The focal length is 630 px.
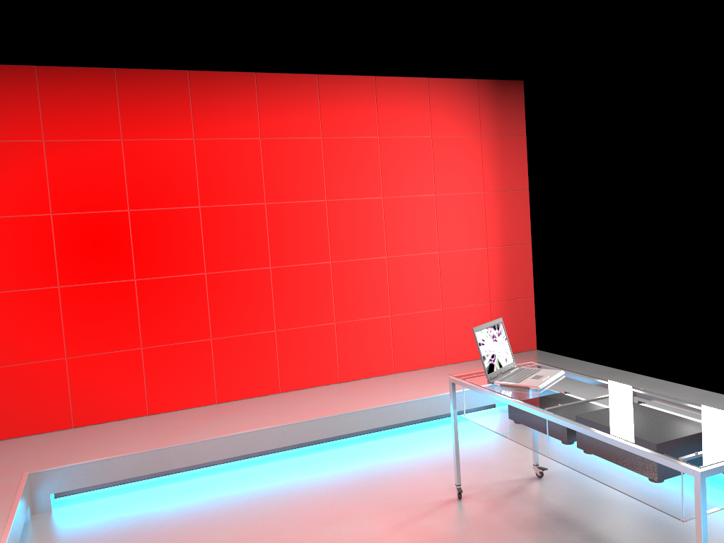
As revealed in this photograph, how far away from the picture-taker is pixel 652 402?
8.74ft

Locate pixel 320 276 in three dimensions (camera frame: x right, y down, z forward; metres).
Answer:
(-0.33, 0.04, 5.06)

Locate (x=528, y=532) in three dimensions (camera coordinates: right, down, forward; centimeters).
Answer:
(80, 126, 302)

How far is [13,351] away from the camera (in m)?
4.24

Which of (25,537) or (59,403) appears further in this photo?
(59,403)

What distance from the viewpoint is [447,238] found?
18.0 feet

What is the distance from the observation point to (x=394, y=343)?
534cm

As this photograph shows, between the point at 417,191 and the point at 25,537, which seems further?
the point at 417,191

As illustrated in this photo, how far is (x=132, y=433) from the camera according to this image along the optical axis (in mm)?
4197

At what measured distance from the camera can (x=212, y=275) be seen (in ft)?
15.5

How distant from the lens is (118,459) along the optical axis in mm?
3769

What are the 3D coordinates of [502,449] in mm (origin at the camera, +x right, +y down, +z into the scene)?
(923, 1169, 4122)

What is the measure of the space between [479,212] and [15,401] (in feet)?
12.9

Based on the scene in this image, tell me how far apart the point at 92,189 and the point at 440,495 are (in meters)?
3.09

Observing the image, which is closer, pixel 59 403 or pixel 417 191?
pixel 59 403

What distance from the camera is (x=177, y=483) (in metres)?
3.93

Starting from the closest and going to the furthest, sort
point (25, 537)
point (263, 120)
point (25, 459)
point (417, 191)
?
point (25, 537)
point (25, 459)
point (263, 120)
point (417, 191)

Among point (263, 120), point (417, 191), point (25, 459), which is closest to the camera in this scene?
point (25, 459)

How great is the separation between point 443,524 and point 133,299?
269 cm

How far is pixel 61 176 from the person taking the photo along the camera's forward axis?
431 cm

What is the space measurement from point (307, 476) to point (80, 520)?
130 cm

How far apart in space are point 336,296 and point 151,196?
1.62 metres

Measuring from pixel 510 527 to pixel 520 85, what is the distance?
404 centimetres
